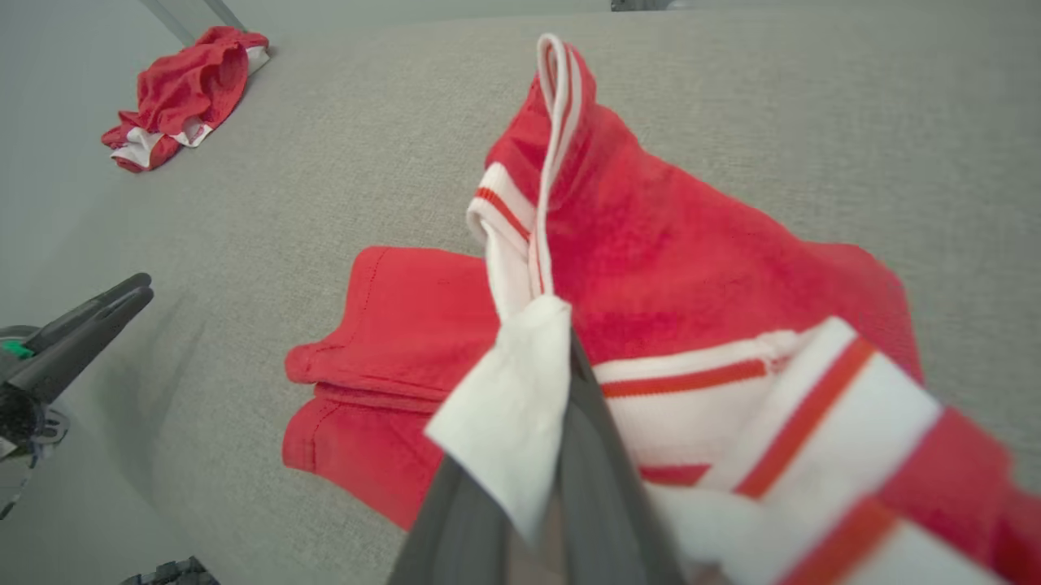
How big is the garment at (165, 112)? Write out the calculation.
Actual size ≈ 20.9 cm
Opposite edges: (115, 159), (250, 33)
Apparent size = sqrt((250 - 115)^2 + (159 - 33)^2) = 185 px
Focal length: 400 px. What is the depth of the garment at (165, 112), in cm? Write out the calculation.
Depth = focal length * actual size / apparent size = 400 * 20.9 / 185 = 45.2 cm
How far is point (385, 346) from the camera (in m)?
0.198
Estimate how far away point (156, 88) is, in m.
0.436
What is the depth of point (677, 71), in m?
0.268
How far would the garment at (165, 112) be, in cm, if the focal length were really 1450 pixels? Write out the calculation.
Depth = focal length * actual size / apparent size = 1450 * 20.9 / 185 = 163.8 cm
